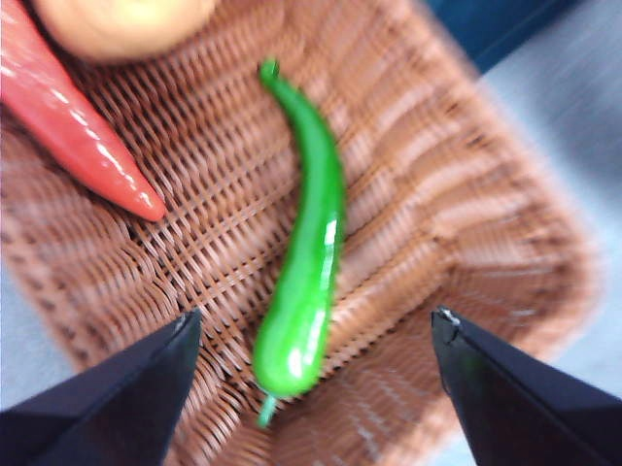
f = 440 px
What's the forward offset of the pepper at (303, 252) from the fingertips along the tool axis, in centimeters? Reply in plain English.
Along where the gripper points, the separation between its tips and the pepper at (303, 252) is 7.1 cm.
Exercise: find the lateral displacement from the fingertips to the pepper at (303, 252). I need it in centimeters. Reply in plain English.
The arm's lateral step to align the jaws with the pepper at (303, 252) is 0.7 cm left.
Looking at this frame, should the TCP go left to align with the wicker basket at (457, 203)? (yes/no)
no
